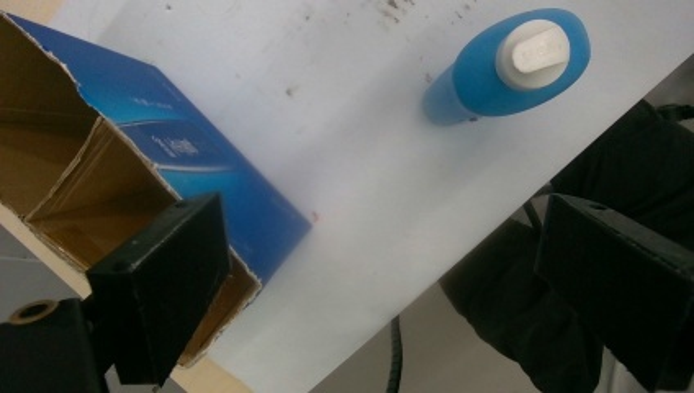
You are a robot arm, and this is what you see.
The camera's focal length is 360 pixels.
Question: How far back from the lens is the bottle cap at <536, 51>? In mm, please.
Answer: 171

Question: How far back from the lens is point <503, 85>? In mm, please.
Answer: 193

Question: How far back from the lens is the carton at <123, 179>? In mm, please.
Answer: 312

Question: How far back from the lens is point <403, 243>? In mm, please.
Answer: 391

